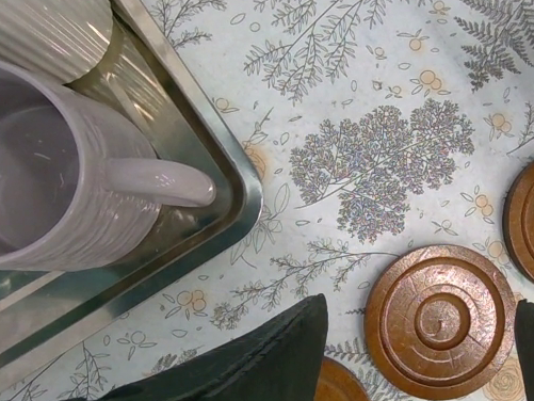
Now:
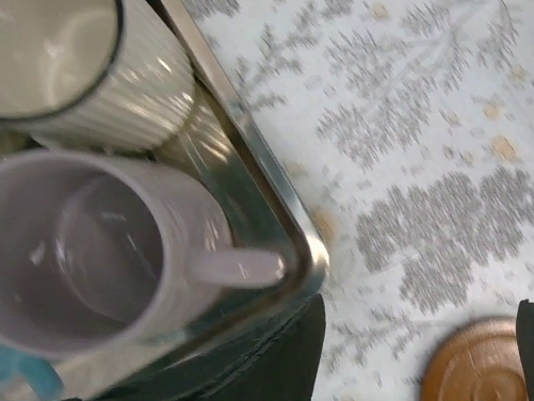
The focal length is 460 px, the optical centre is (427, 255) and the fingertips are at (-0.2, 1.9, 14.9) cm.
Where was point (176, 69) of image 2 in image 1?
[95, 1]
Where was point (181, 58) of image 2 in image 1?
out of view
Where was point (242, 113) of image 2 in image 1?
[166, 48]
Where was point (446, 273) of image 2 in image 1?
[382, 203]
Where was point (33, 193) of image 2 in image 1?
out of view
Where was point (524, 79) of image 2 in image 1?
[447, 14]
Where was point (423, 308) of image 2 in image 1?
[362, 238]
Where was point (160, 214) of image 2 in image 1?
[77, 125]
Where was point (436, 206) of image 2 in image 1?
[368, 137]
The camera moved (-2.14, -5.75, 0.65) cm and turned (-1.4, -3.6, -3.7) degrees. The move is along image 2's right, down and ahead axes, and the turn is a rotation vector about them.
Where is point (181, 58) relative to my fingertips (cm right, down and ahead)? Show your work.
Same point in image 1: out of view, so can't triangulate
Depth ≈ 25.7 cm
Right of the camera ≈ -13.9 cm
Down from the camera ≈ -11.2 cm
Offset = (right, down, depth) - fingertips = (-13.9, -11.2, 25.7) - (-0.2, 1.9, 14.9) = (-13.7, -13.1, 10.8) cm
Between the fingers? no
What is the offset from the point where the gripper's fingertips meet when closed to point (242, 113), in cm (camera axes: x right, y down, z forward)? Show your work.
Same point in image 1: (166, 48)
Lens distortion: small
With the camera's turn undone = (166, 48) rotated by (1.4, 3.6, 3.7) degrees = (214, 26)
Parallax in y = 26 - 113 = -87 px
Pixels from centre = 26 - 255 = -229 px
Depth = (focal length * move down - pixels from centre * move ahead) / parallax = (460 * (-5.75) - (-229) * 0.65) / (-87) = (-2645 - (-148.85)) / (-87) = -2496.15 / (-87) = 28.7 cm
Right of the camera = (x - centre x) * depth / focal length = (242 - 427) * 28.7 / 460 = -11.5 cm
Down from the camera = (y - centre y) * depth / focal length = (113 - 255) * 28.7 / 460 = -8.9 cm
Offset = (right, down, depth) - fingertips = (-11.5, -8.9, 28.7) - (-0.2, 1.9, 14.9) = (-11.3, -10.8, 13.8) cm
Between the fingers? no
